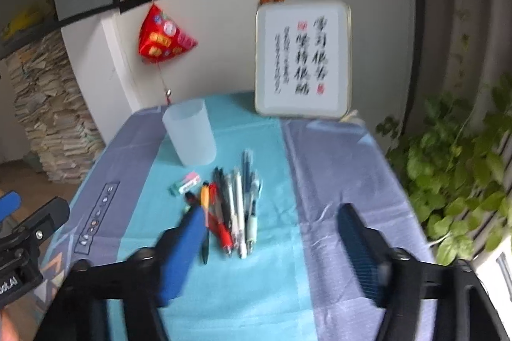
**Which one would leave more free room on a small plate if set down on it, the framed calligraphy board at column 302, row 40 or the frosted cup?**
the frosted cup

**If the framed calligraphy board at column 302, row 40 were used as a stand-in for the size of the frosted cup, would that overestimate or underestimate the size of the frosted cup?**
overestimate

